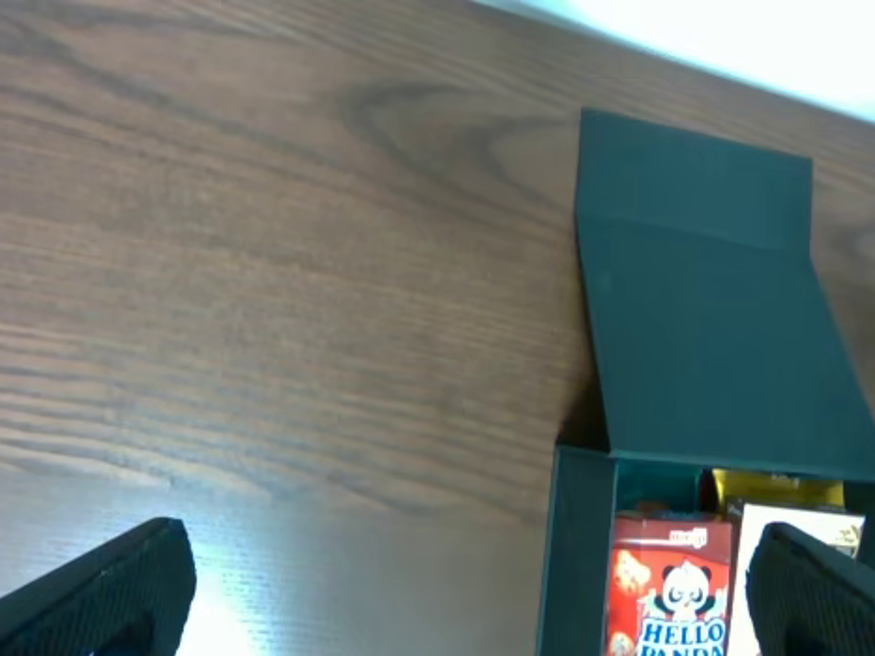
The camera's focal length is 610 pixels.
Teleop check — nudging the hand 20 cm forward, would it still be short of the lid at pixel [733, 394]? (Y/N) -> Y
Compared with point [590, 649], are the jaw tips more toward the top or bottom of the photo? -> top
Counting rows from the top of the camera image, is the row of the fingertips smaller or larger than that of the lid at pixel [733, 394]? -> larger
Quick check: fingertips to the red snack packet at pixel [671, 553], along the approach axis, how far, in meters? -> 0.176
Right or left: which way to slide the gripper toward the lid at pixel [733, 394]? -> right
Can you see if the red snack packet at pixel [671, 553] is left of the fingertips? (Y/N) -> N
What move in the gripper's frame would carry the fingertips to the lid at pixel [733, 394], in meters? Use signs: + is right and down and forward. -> [0.168, 0.127, 0.256]
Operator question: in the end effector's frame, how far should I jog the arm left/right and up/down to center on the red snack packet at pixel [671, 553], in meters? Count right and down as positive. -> [0.113, 0.180]
